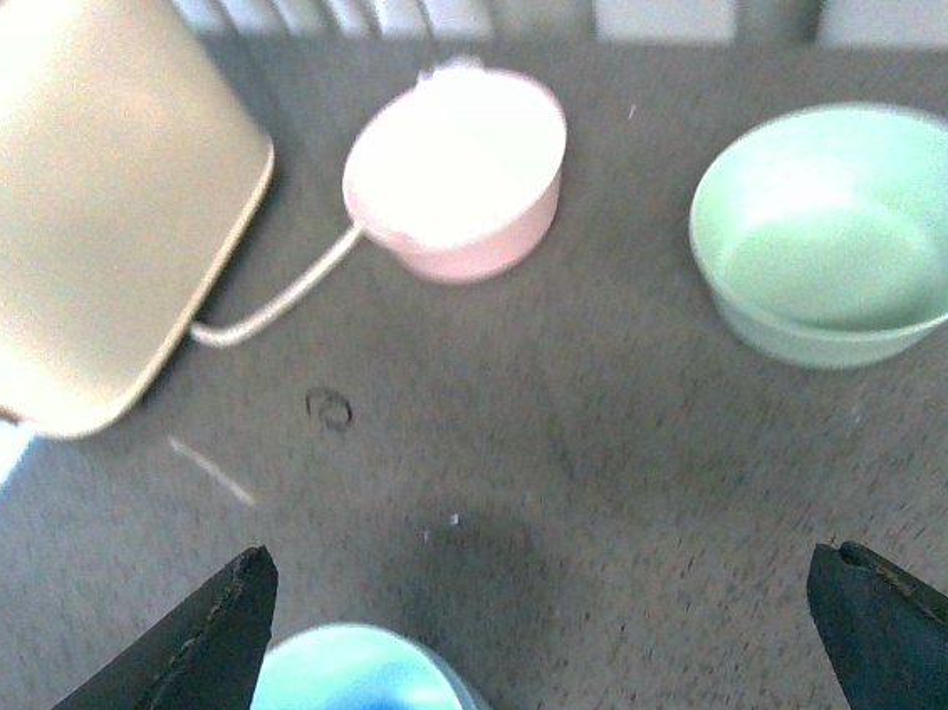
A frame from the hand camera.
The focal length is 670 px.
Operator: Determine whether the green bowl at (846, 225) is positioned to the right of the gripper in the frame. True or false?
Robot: true
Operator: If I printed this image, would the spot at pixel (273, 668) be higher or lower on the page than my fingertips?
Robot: In the image, the spot at pixel (273, 668) appears lower than the fingertips.
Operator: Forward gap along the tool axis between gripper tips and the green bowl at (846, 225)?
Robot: It's 22.9cm.
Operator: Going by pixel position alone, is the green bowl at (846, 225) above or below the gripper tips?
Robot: In the frame, the green bowl at (846, 225) is above the gripper tips.
